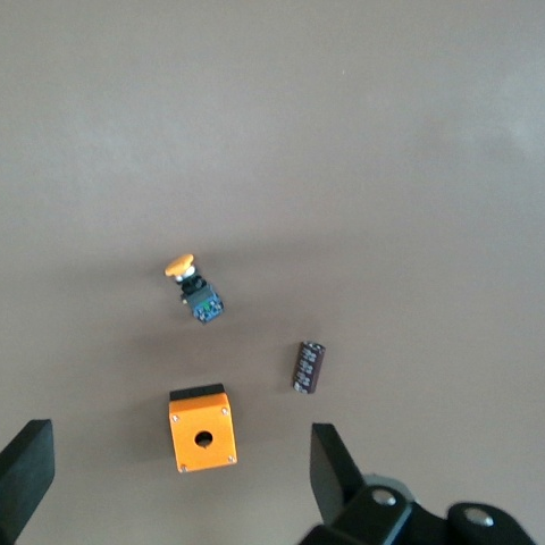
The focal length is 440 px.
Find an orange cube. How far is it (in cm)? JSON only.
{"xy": [202, 429], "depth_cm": 52.0}
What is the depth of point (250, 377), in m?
0.578
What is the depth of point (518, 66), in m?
0.538
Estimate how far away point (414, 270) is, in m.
0.574
